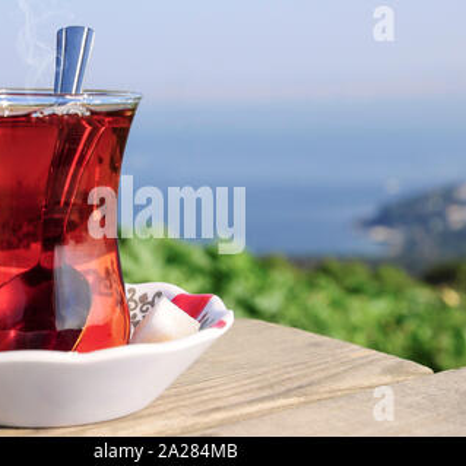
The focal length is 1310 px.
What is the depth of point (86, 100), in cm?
38.1
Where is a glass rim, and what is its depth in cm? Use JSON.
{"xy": [41, 95], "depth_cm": 37.8}
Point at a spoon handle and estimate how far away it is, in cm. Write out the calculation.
Position in the image: (72, 59)
Edge pixels: (65, 92), (78, 27)
Size in the image = √((78 - 65)² + (92 - 27)²) = 66 px
Physical size ≈ 2.0 cm
Depth = focal length × physical size / size in the image = 1310 × 2.0 / 66 = 39.7 cm
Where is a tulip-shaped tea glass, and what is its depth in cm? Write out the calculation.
Position in the image: (41, 218)
Edge pixels: (38, 89), (41, 346)
Size in the image = √((41 - 38)² + (346 - 89)²) = 257 px
Physical size ≈ 7.6 cm
Depth = focal length × physical size / size in the image = 1310 × 7.6 / 257 = 38.7 cm
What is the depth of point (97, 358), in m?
0.35
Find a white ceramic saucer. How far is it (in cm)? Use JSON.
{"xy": [32, 371], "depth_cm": 35.2}
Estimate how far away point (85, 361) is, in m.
0.35
